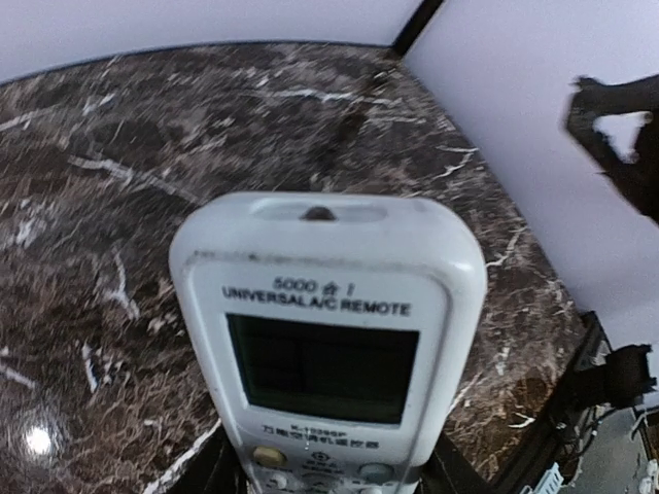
Tell me how far it is between the point at (376, 78) and the point at (215, 457). Report lengths in cm.
Answer: About 63.9 centimeters
Depth reading at the point at (38, 262)? Report lengths in cm.
Answer: About 24.8 centimeters
does the point at (544, 310) sit closer to the lens than the point at (215, 457) does
Answer: No
what depth is the point at (79, 97) at
Report lengths in cm.
Answer: About 33.6 centimeters
